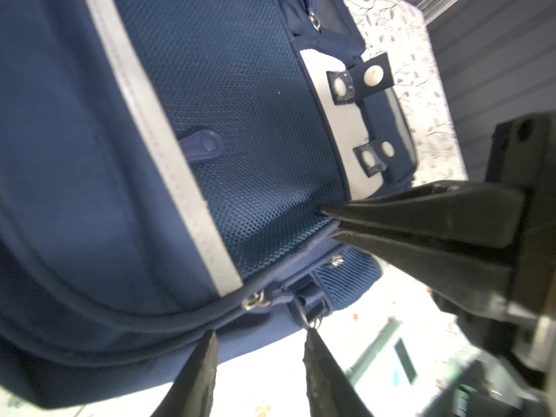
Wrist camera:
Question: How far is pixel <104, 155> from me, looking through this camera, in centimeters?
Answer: Approximately 7.6 centimeters

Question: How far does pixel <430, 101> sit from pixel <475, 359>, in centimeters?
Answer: Approximately 47.8 centimeters

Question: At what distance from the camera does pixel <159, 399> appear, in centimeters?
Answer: Approximately 18.4 centimeters

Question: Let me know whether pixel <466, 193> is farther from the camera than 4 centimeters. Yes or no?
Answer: Yes

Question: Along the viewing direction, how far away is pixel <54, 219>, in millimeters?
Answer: Approximately 66 millimeters

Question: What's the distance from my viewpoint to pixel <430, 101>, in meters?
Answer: Approximately 0.542 meters

